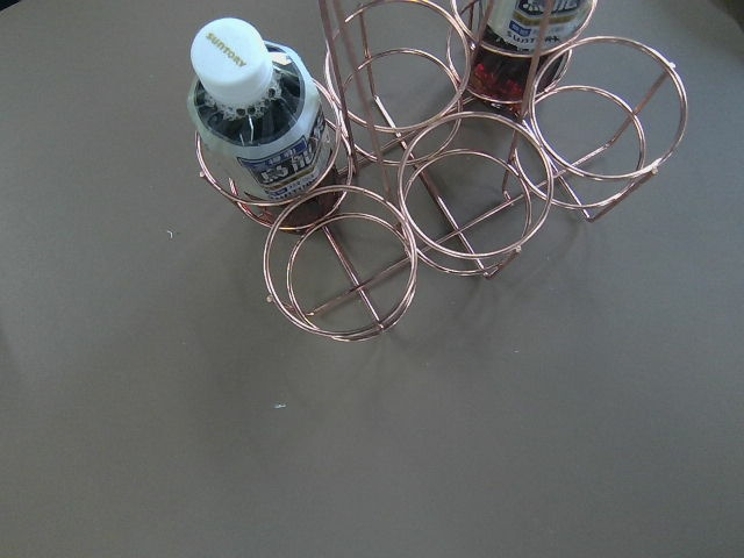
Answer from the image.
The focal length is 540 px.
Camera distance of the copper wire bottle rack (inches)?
16.6 inches
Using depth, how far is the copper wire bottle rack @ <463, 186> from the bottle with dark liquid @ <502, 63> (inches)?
4.0 inches
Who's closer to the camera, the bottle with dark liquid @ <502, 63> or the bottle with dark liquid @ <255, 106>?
The bottle with dark liquid @ <255, 106>
